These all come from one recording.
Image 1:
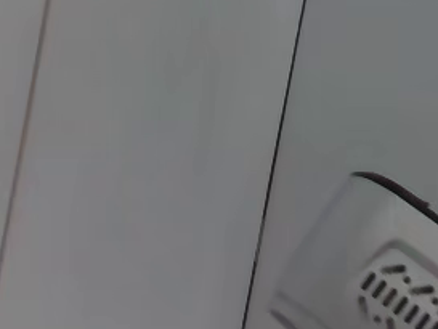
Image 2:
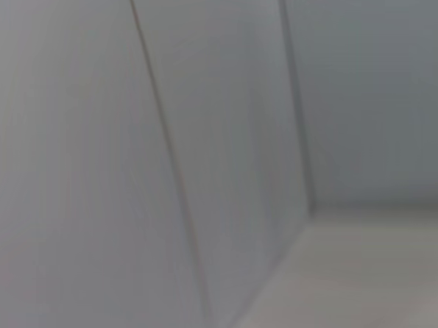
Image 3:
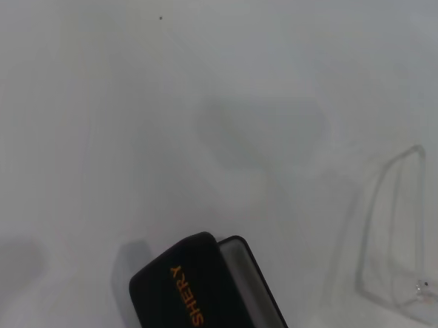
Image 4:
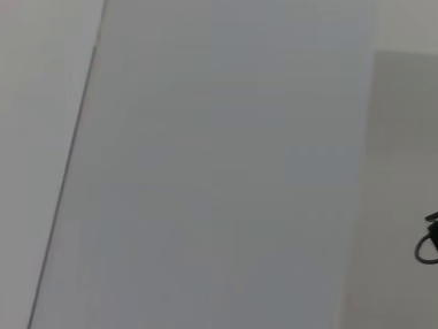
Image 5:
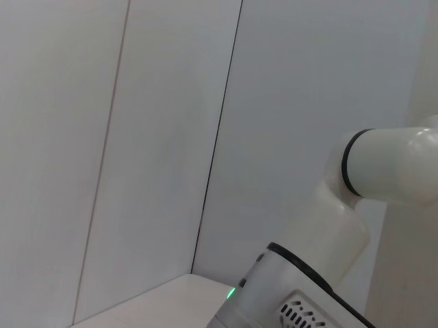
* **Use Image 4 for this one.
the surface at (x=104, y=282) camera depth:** 894mm
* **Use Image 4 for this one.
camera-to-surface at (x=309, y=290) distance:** 866mm
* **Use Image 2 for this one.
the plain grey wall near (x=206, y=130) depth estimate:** 559mm
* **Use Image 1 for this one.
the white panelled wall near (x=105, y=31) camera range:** 671mm
